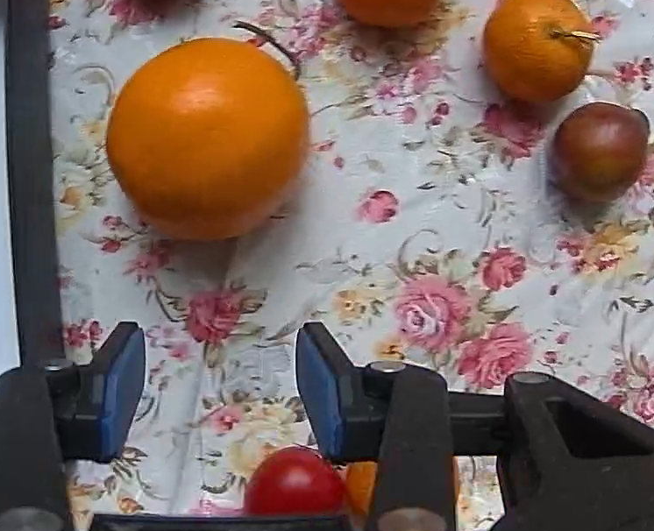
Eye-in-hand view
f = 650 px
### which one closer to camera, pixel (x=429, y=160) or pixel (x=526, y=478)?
pixel (x=526, y=478)

